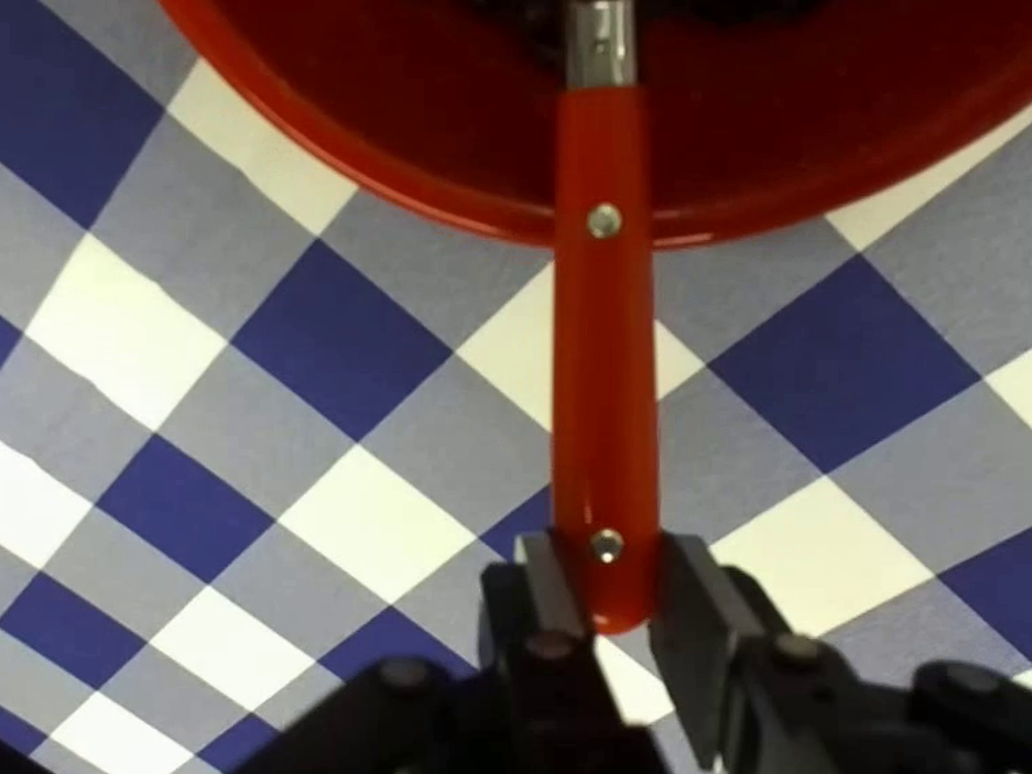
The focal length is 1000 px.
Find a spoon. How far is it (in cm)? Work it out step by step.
Location: (605, 326)
Edge pixels: (553, 318), (654, 317)
Size in pixels = √((654 - 553)² + (318 - 317)²) = 101 px
True size ≈ 1.6 cm
Distance = focal length × true size / size in pixels = 1000 × 1.6 / 101 = 15.8 cm
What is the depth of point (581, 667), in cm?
12.4
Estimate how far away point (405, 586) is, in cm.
29.9
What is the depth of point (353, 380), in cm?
25.8
